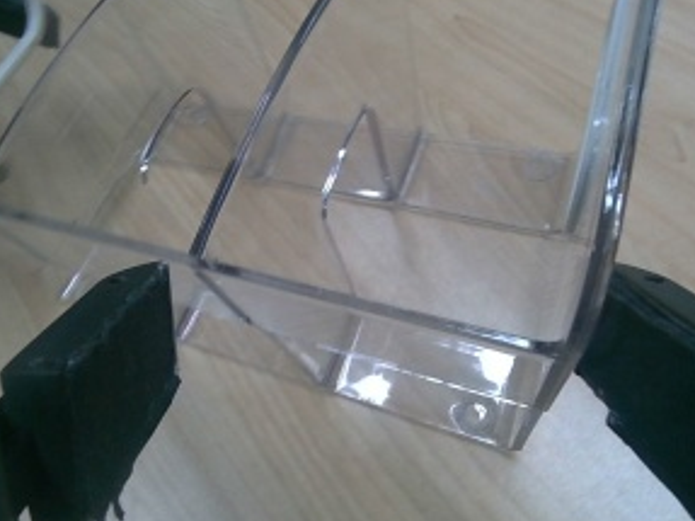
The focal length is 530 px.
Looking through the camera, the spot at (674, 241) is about 23 cm away.
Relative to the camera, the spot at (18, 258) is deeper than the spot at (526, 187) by 5 cm.
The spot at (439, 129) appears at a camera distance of 28 cm.
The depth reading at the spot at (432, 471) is 20 cm.
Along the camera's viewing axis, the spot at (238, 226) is 28 cm out.
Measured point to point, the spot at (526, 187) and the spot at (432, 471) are 14 cm apart.
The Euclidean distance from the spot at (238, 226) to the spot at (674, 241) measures 20 cm.
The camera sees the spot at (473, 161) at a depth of 27 cm.
